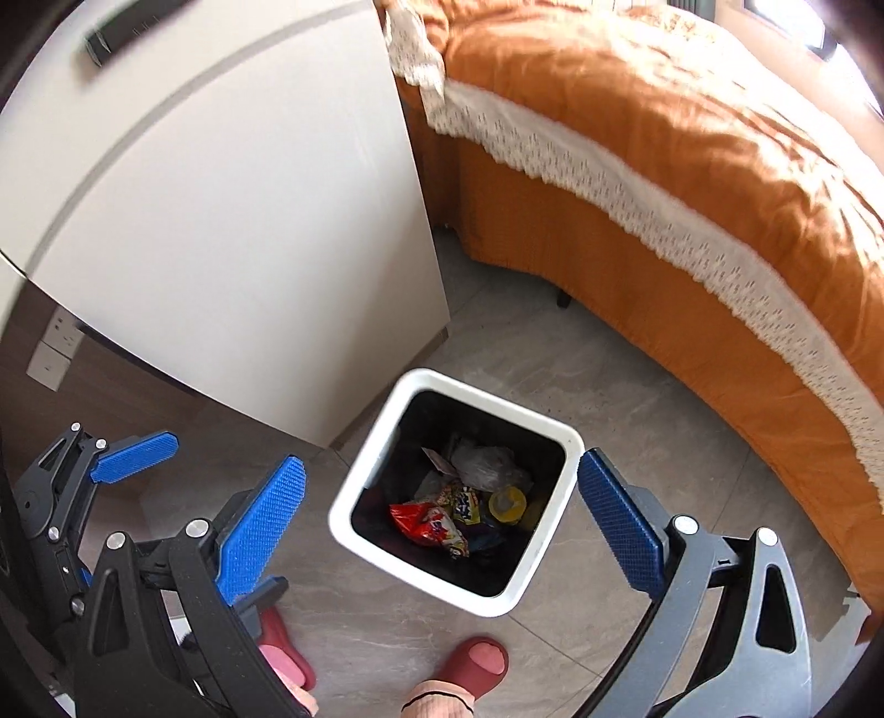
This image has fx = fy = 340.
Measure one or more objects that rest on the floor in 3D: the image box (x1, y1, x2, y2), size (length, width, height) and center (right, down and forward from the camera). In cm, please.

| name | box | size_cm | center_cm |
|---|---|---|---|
| white trash bin | [329, 369, 584, 617] | [21.2, 21.0, 29.6] | [3.1, 19.0, 43.9] |

